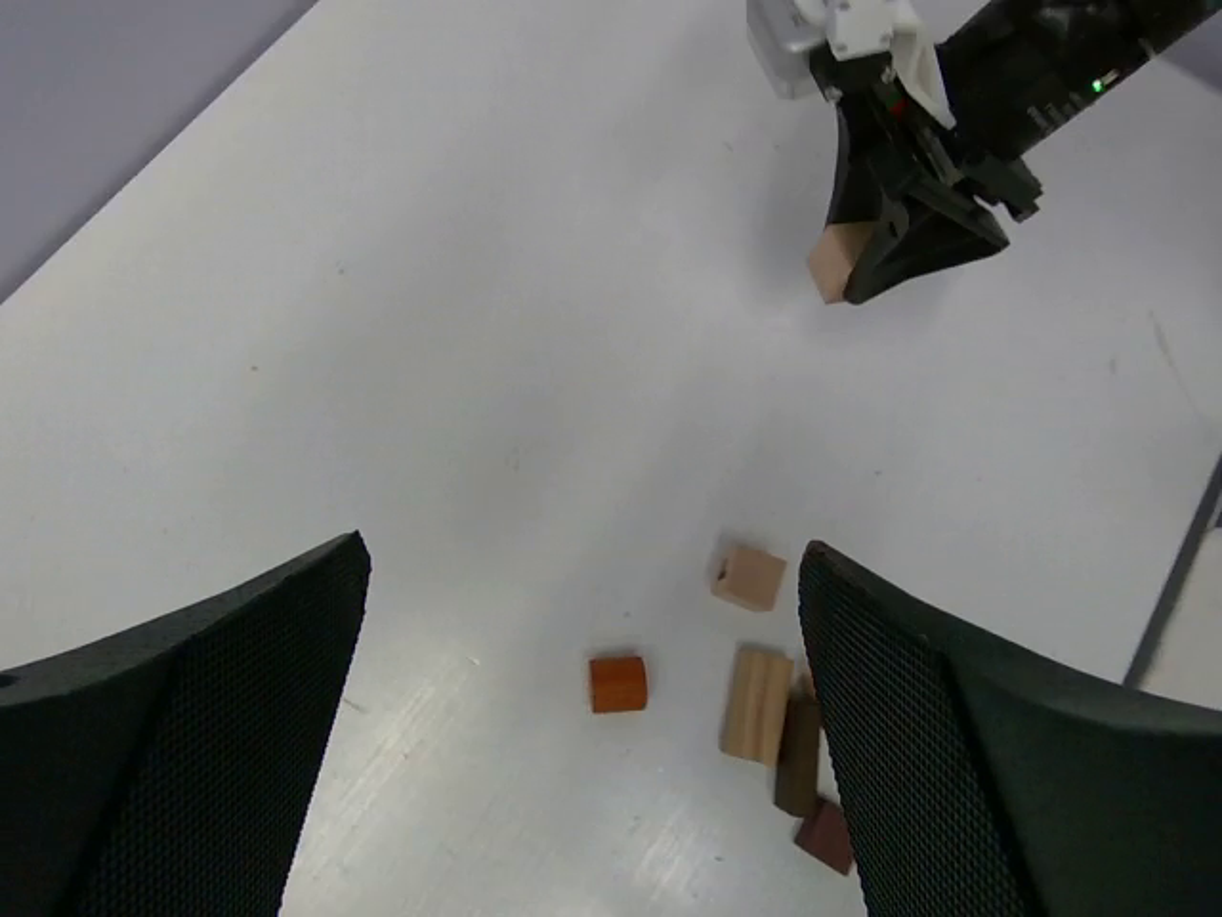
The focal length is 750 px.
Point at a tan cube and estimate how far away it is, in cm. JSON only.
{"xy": [749, 577], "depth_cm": 42.3}
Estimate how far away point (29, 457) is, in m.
0.421
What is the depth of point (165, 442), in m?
0.431
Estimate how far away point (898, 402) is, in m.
0.482
